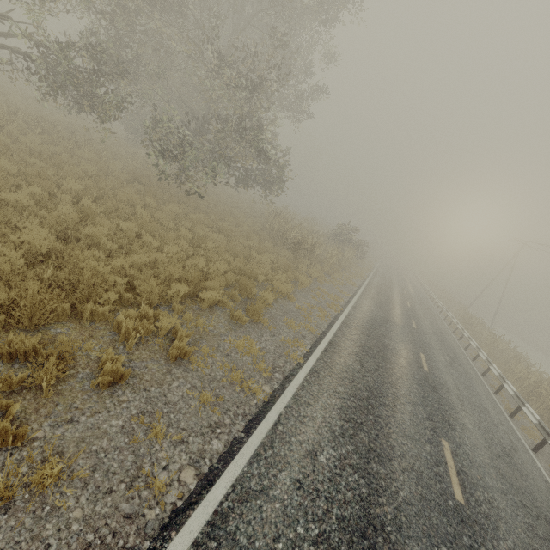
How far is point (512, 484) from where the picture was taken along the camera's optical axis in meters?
6.58

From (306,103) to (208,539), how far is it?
2347cm

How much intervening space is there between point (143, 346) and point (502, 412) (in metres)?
13.5

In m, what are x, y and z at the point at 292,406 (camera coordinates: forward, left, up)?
(5.34, -0.34, -2.54)

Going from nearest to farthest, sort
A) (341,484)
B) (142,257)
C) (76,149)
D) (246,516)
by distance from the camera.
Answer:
1. (246,516)
2. (341,484)
3. (142,257)
4. (76,149)

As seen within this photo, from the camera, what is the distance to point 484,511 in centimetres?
521

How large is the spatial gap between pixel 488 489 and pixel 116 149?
2319 centimetres

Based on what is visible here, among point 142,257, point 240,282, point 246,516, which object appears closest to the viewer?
point 246,516

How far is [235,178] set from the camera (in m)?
19.0

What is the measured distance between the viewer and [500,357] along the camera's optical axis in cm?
2075

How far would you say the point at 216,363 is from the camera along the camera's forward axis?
18.3 ft

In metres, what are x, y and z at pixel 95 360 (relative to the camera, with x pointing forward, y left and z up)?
(4.32, 2.81, -1.34)

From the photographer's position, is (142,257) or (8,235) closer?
(8,235)

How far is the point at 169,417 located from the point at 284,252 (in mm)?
12928

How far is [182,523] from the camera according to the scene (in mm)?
2959

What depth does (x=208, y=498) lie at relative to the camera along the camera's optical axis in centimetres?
328

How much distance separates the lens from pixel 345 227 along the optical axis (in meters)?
26.7

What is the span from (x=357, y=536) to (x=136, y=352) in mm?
4274

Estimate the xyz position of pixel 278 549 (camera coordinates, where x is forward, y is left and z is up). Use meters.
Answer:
(3.11, -0.04, -3.11)

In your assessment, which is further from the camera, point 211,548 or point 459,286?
point 459,286

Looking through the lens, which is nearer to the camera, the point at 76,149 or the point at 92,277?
the point at 92,277
